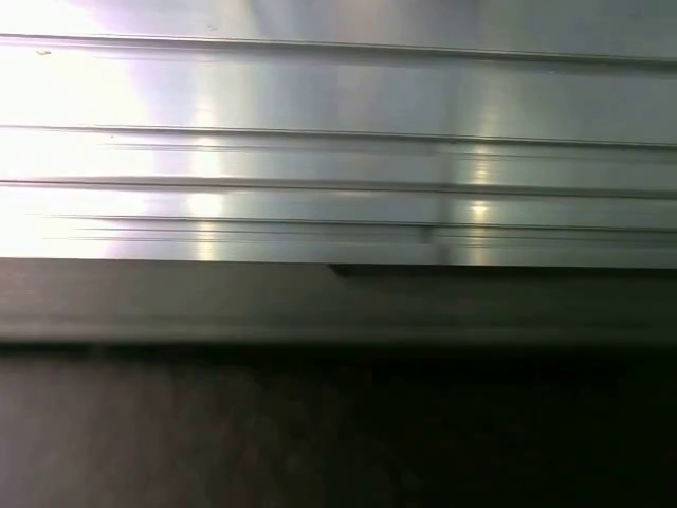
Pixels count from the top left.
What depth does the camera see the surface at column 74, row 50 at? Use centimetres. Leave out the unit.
18.5
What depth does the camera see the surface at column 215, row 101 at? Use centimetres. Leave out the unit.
19.1
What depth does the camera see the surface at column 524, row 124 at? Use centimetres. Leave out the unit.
19.6
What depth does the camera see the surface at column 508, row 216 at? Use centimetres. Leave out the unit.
20.0
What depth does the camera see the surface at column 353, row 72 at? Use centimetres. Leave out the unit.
19.1
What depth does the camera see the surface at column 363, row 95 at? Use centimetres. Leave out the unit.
19.3
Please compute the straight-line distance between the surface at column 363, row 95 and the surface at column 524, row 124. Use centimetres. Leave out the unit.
7.7
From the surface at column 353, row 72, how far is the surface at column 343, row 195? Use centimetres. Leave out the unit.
5.6
